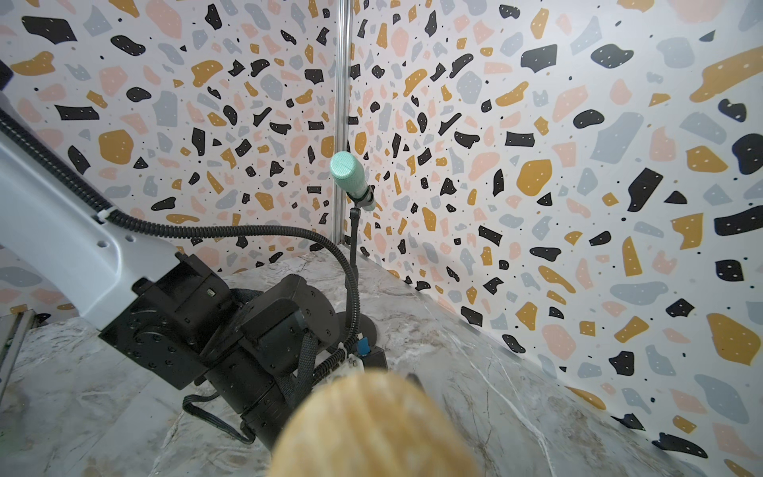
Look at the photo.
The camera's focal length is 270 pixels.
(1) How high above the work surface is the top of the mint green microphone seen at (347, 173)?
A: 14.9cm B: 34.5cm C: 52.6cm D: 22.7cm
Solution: B: 34.5cm
